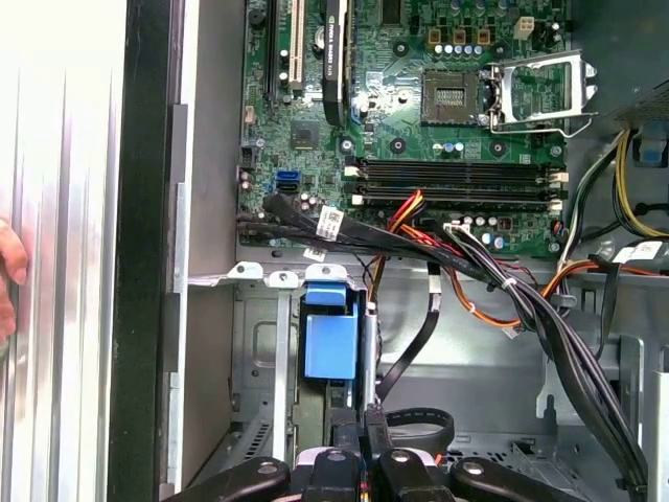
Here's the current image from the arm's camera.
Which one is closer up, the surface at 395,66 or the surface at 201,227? the surface at 201,227
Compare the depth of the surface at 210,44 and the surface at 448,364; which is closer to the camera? the surface at 210,44
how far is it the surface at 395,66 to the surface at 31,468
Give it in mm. 437 mm
